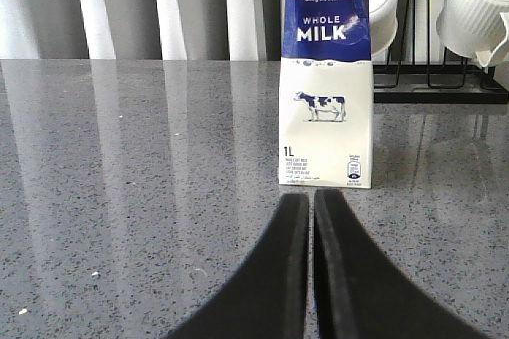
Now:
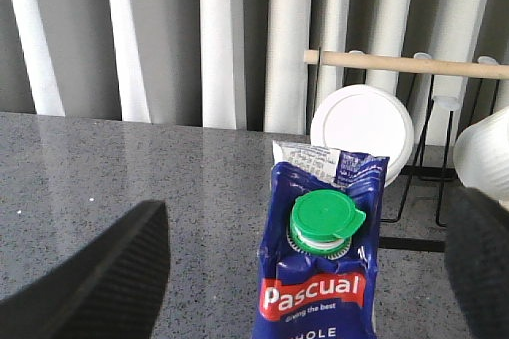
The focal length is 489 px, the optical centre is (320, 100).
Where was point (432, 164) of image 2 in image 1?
[425, 64]
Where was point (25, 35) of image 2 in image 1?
out of view
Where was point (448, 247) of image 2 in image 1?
on the gripper
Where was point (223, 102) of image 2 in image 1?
[246, 35]
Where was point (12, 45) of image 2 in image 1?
[71, 4]
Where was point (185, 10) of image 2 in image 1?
out of view
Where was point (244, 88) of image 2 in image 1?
[263, 22]
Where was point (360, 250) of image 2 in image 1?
out of view
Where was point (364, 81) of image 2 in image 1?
out of view
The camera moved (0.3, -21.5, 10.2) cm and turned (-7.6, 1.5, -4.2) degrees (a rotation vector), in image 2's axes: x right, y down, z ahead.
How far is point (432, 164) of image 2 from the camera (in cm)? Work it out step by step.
Same point in image 1: (425, 64)
Lens distortion: small
Corrected for the turn = (425, 64) rotated by (7.6, -1.5, 4.2) degrees = (418, 6)
Shift in y = 6 − 164 = -158 px
Pixels from centre = 6 − 100 = -94 px
Depth = (focal length × move down − pixels from centre × move ahead) ÷ shift = (489 × (-21.5) − (-94) × 10.2) ÷ (-158) = (-10513.5 − (-958.8)) ÷ (-158) = -9554.7 ÷ (-158) = 60.5 cm
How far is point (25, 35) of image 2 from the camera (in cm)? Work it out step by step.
Same point in image 1: out of view, so can't triangulate
Depth ≈ 61.1 cm
